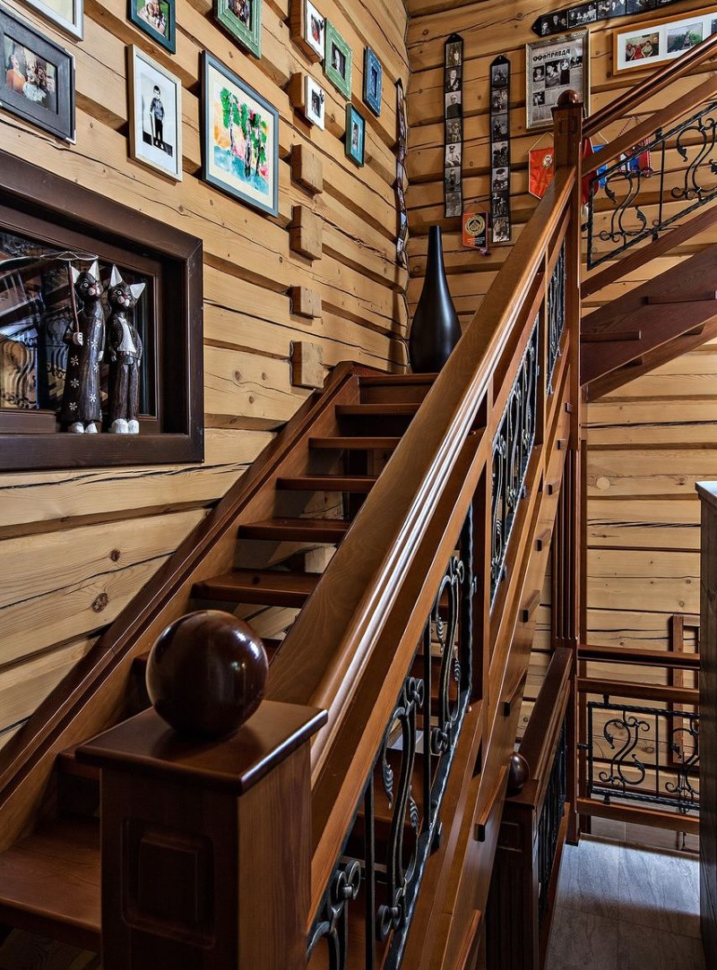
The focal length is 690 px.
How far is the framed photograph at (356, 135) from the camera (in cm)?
347.2
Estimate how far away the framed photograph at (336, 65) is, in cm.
324.6
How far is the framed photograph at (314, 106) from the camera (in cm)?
300.4
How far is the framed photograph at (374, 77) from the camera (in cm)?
371.3
